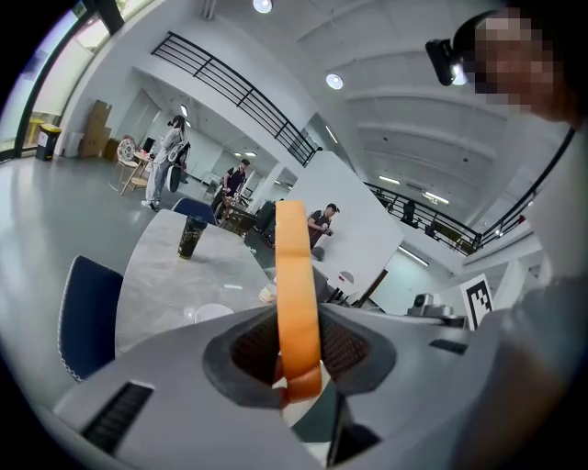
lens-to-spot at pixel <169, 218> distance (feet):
2
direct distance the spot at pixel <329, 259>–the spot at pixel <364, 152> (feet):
18
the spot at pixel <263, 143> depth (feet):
12
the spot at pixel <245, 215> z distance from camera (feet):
8
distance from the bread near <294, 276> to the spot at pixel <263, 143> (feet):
15
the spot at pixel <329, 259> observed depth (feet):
10
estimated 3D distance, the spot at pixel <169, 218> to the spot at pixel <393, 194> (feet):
18
